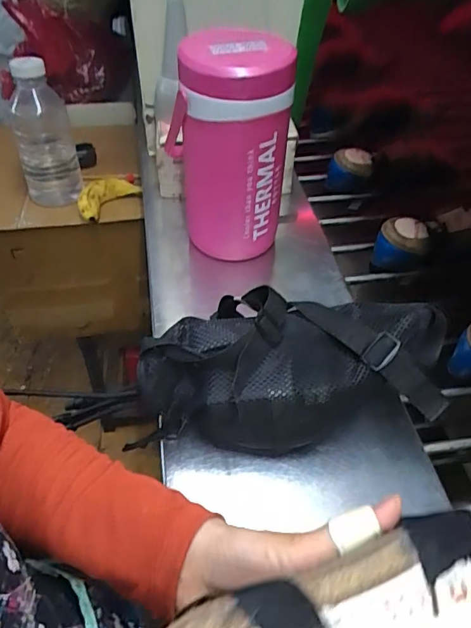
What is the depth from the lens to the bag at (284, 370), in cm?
44.9
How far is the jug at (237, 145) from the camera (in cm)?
55.7
